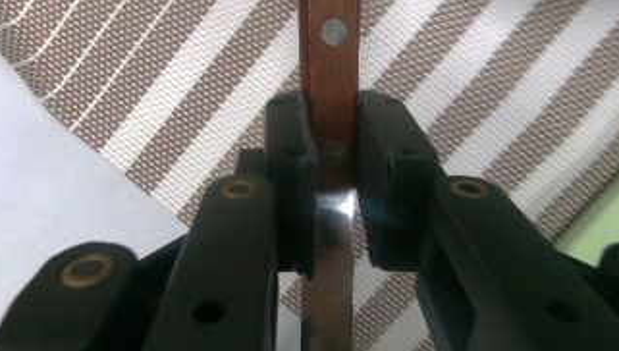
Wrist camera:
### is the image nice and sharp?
not really, it's a bit soft and grainy, though the main things are still easy to make out.

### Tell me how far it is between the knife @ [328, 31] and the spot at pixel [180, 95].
62 mm

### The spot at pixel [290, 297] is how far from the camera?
142 mm

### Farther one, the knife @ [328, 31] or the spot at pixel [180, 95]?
the spot at pixel [180, 95]

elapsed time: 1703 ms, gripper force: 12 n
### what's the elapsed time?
1703 ms

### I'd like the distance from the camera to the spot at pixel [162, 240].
143 mm

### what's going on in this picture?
a black robot gripper has its jaws around a wooden-handled metal utensil, over a brown and white striped woven surface.

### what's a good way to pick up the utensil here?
grip it firmly by the wooden handle and keep clear of the metal part in case it's sharp.

